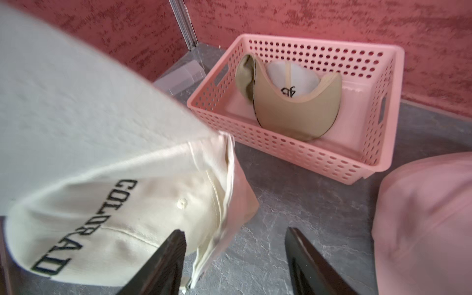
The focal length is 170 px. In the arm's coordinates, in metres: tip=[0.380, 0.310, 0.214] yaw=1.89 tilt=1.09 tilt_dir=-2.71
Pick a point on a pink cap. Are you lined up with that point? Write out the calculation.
Pink cap: pixel (421, 230)
Going straight down, the gripper lands at: (260, 257)
Offset right in the picture ≈ 0.181 m
Offset up in the picture ≈ 0.020 m
Picture right, in the arm's axes = (cos(yaw), sin(yaw)) = (cos(1.89), sin(1.89)) = (-0.314, 0.949)
Picture up, in the arm's axes = (-sin(yaw), cos(yaw)) = (-0.949, -0.314)
Move = offset right * picture right + offset up * picture up = 0.181 * (-0.314, 0.949) + 0.020 * (-0.949, -0.314) = (-0.076, 0.165) m
Target = tip + move = (0.380, 0.310) + (-0.076, 0.165) = (0.304, 0.475) m
Distance to move = sqrt((-0.076)^2 + 0.165^2) = 0.182 m
Lined up (within 0.02 m)? 0.182 >= 0.02, so no
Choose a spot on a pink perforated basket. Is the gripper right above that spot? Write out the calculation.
Pink perforated basket: pixel (351, 153)
Going straight down, the gripper lands at: (260, 257)
Offset right in the picture ≈ 0.178 m
Offset up in the picture ≈ 0.150 m
Picture right, in the arm's axes = (cos(yaw), sin(yaw)) = (cos(1.89), sin(1.89)) = (-0.314, 0.949)
Picture up, in the arm's axes = (-sin(yaw), cos(yaw)) = (-0.949, -0.314)
Move = offset right * picture right + offset up * picture up = 0.178 * (-0.314, 0.949) + 0.150 * (-0.949, -0.314) = (-0.198, 0.122) m
Target = tip + move = (0.380, 0.310) + (-0.198, 0.122) = (0.182, 0.432) m
Distance to move = sqrt((-0.198)^2 + 0.122^2) = 0.233 m
Lined up (within 0.02 m)? 0.233 >= 0.02, so no
